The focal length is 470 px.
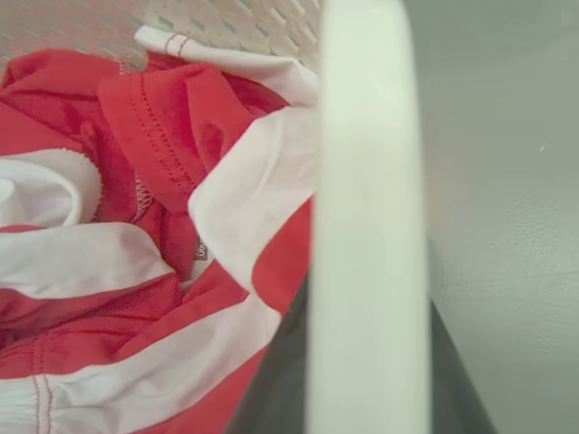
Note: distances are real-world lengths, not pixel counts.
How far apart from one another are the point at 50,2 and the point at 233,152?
0.085 metres

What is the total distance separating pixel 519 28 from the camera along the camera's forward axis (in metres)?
0.175

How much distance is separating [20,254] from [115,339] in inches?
1.56

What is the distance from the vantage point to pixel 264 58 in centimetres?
16.5

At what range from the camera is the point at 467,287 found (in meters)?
0.169

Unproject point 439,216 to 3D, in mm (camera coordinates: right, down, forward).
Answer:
(59, -1, 177)

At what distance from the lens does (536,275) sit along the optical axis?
0.530ft

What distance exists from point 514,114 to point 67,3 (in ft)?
0.532

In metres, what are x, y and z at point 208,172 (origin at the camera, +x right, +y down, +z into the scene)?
(-0.026, -0.014, 0.166)

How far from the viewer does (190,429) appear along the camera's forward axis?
14.5 cm

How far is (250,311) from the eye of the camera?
0.165 m

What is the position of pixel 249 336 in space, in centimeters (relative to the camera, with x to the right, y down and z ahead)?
(-1.3, 4.0, 15.9)

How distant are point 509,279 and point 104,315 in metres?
0.148

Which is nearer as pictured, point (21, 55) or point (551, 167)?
point (551, 167)

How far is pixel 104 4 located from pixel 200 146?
57 millimetres

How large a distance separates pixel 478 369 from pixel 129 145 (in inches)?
5.89

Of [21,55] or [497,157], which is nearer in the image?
[497,157]

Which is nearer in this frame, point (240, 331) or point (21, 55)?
point (240, 331)

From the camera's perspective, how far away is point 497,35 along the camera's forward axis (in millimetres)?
178

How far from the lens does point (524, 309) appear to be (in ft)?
0.529

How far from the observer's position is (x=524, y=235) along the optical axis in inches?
6.49
